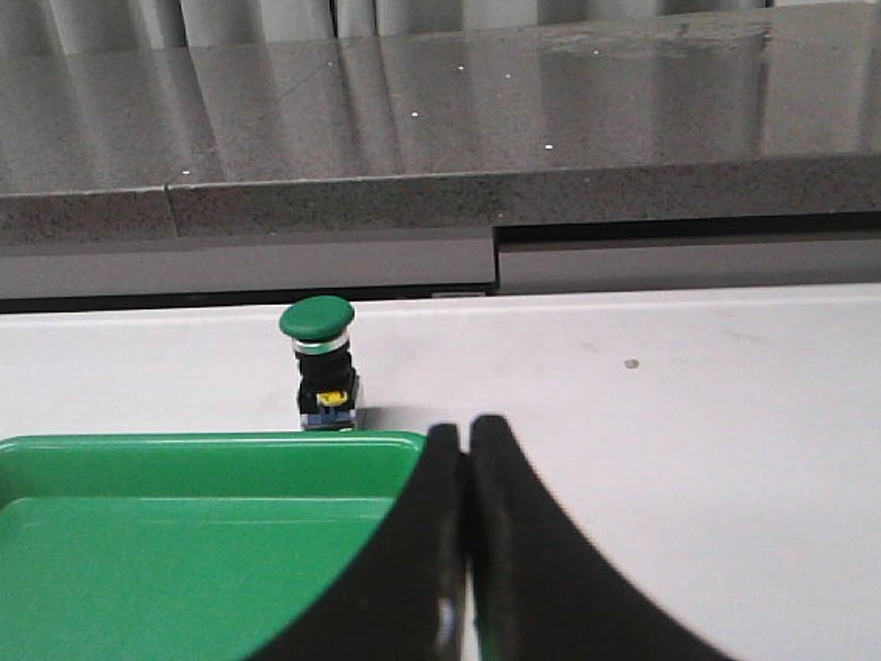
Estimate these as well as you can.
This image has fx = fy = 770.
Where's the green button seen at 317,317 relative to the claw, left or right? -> left
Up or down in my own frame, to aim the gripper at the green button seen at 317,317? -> down
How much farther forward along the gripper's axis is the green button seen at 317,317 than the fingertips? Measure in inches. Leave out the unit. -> 10.1
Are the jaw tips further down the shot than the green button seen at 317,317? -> yes
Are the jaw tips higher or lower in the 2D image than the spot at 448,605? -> higher
